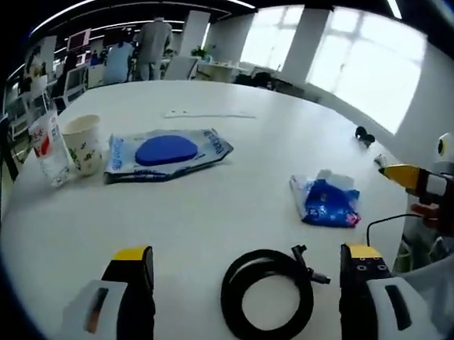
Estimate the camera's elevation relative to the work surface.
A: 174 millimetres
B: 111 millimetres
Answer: A
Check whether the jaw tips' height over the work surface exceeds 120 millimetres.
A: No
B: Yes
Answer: A
